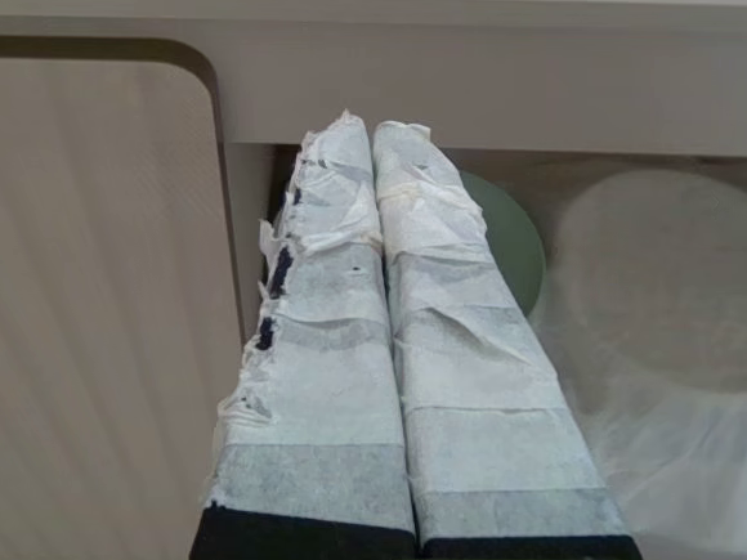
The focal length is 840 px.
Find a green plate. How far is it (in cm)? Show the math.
Position in the image: (513, 237)
Opposite edges: (489, 182), (538, 297)
Size in pixels = √((538 - 489)² + (297 - 182)²) = 125 px
True size ≈ 11.3 cm
Depth = focal length × true size / size in pixels = 840 × 11.3 / 125 = 75.9 cm
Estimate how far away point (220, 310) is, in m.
0.50
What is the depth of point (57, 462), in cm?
70.2
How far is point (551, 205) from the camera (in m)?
0.79
